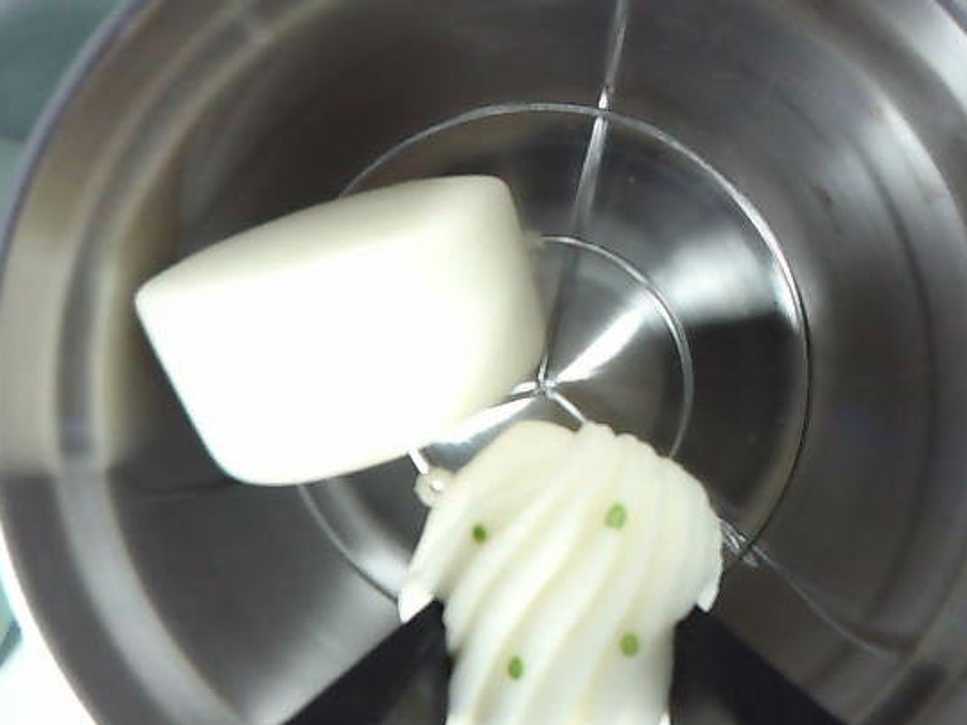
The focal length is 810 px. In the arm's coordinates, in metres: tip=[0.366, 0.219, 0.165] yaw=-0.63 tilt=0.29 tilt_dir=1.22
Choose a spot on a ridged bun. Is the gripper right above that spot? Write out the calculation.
Ridged bun: pixel (567, 612)
Spot straight below the gripper: (560, 622)
Gap right in the image: about 0.003 m
Gap up in the image: about 0.008 m
Image right, in the arm's axes = (cos(yaw), sin(yaw)) = (cos(-0.63), sin(-0.63)) = (0.808, -0.589)
Image up, in the arm's axes = (-sin(yaw), cos(yaw)) = (0.589, 0.808)
Move = gap right * image right + gap up * image up = 0.003 * (0.808, -0.589) + 0.008 * (0.589, 0.808) = (0.007, 0.005) m
Target = tip + move = (0.366, 0.219) + (0.007, 0.005) = (0.373, 0.224) m
Distance to move = sqrt(0.007^2 + 0.005^2) = 0.009 m
Lined up (within 0.02 m)? 0.009 < 0.02, so yes
